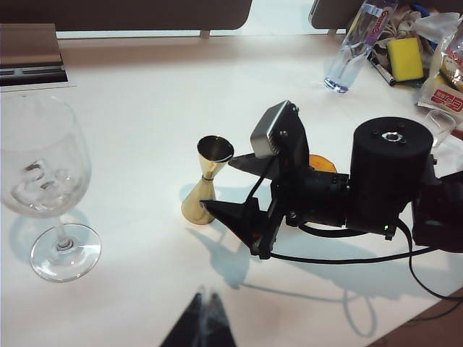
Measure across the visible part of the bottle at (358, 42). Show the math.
Physical size ≈ 5.8 cm
Edge pixels: (346, 35), (371, 49)
Size in the image = √((371 − 346)² + (49 − 35)²) = 29 px
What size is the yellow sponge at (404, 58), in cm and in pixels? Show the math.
Physical size ≈ 10.3 cm
Edge pixels: (401, 39), (408, 80)
Size in the image = √((408 − 401)² + (80 − 39)²) = 42 px
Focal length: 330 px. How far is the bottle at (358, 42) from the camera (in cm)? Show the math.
Depth = focal length × physical size / size in the image = 330 × 5.8 / 29 = 66.0 cm
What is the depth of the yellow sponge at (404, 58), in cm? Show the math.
Depth = focal length × physical size / size in the image = 330 × 10.3 / 42 = 80.9 cm
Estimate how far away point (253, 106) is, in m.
0.652
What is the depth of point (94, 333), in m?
0.338
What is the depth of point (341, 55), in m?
0.714
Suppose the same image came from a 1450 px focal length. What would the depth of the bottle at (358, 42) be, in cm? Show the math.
Depth = focal length × physical size / size in the image = 1450 × 5.8 / 29 = 290.0 cm
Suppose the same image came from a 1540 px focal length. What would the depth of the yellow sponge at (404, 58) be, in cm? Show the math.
Depth = focal length × physical size / size in the image = 1540 × 10.3 / 42 = 377.7 cm
